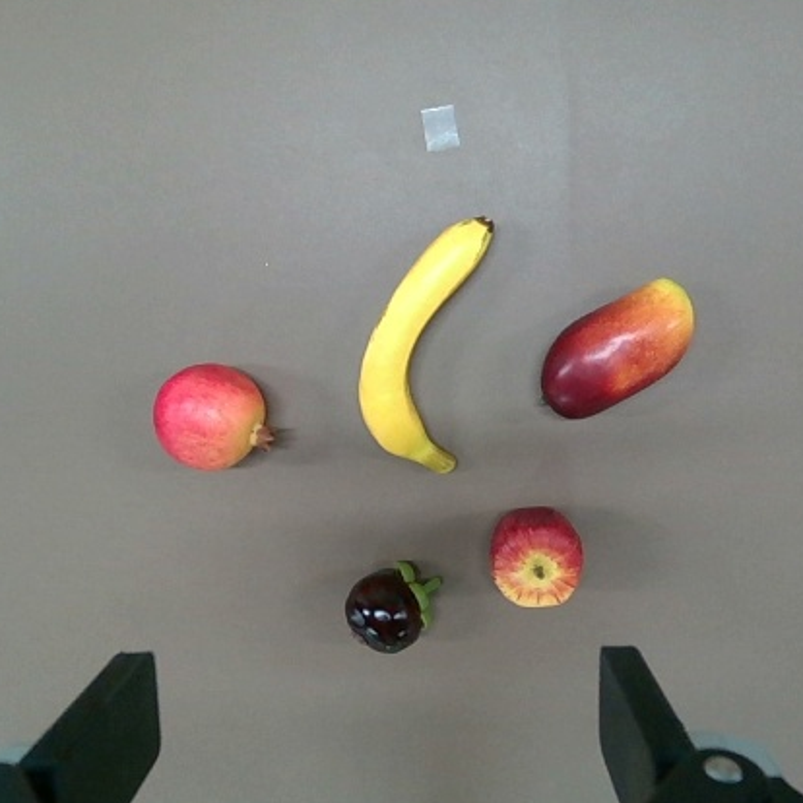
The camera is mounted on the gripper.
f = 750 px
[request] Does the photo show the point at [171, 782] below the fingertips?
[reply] Yes
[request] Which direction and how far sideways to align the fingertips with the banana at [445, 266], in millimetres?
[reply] Right by 20 mm
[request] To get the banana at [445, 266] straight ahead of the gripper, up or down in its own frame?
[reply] Up
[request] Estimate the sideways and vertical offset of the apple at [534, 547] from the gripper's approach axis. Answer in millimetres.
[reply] Right by 82 mm; down by 85 mm
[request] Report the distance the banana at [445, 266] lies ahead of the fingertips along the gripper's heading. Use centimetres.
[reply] 36.8 cm
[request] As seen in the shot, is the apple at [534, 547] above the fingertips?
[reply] Yes
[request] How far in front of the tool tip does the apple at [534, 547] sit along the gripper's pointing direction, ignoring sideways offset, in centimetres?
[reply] 35.5 cm
